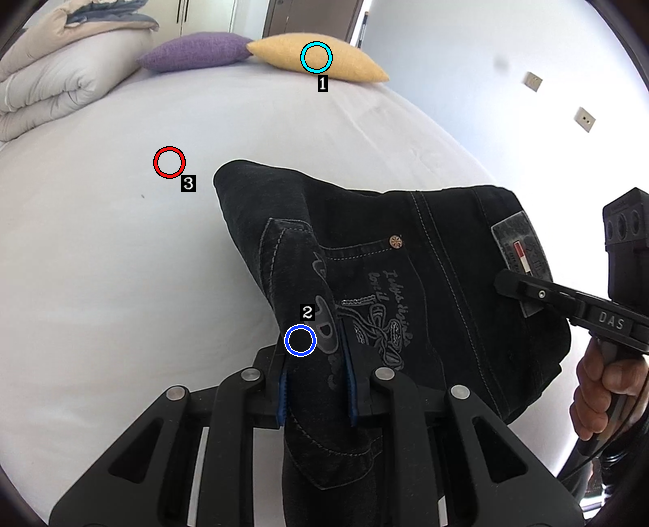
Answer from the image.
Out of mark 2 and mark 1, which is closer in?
Mark 2.
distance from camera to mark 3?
35.4 centimeters.
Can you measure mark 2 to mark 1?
99.5 centimeters.
